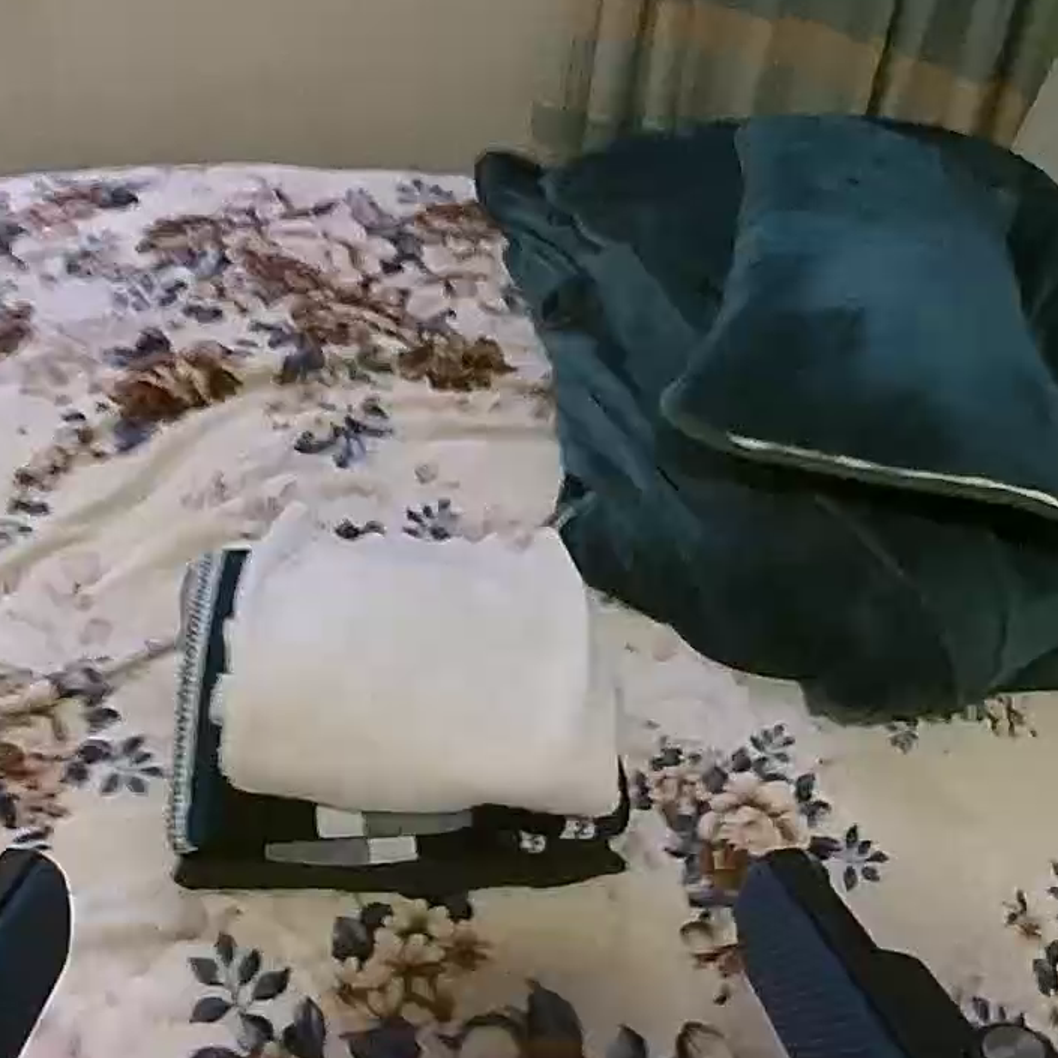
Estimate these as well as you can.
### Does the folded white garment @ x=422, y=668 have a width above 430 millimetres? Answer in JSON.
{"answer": false}

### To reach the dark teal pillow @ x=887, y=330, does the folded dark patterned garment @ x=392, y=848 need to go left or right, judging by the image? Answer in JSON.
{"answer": "right"}

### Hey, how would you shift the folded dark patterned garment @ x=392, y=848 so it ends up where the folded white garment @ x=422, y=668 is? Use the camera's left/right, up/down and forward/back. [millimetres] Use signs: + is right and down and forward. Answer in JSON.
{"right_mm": 19, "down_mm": -112, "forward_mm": 14}

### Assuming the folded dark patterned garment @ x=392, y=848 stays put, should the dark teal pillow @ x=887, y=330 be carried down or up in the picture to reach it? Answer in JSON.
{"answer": "down"}

